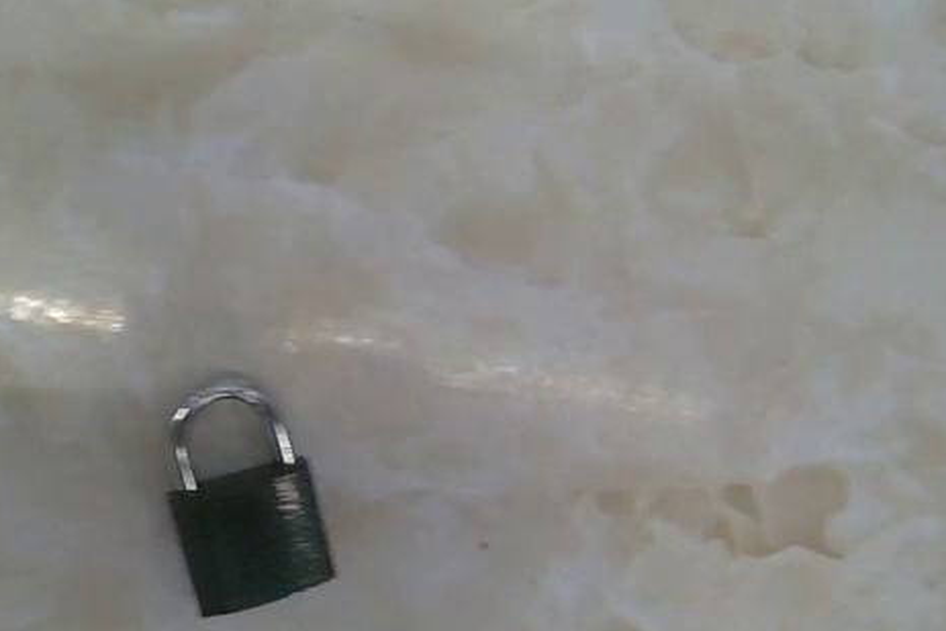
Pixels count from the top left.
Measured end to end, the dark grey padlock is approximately 5.0 centimeters.
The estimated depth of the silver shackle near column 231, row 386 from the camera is 17.9 centimeters.
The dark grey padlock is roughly 3.0 centimeters across.
